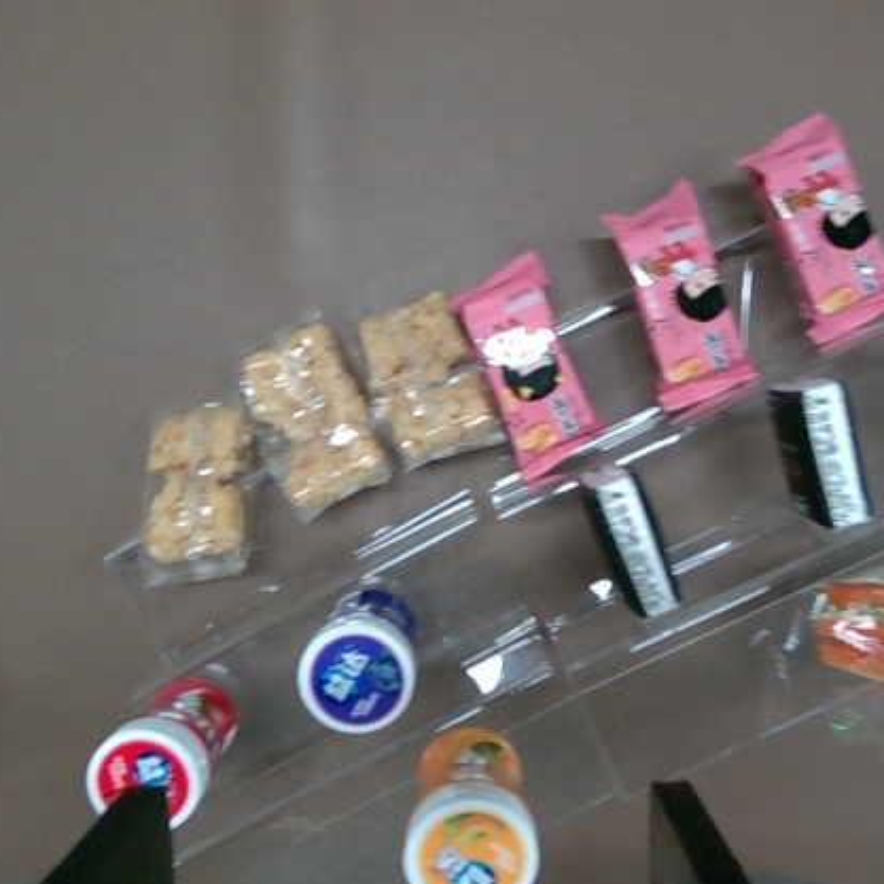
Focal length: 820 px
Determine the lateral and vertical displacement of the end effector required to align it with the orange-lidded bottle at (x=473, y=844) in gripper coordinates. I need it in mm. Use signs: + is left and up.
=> -11, -106
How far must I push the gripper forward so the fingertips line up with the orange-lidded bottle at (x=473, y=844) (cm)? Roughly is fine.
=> 17
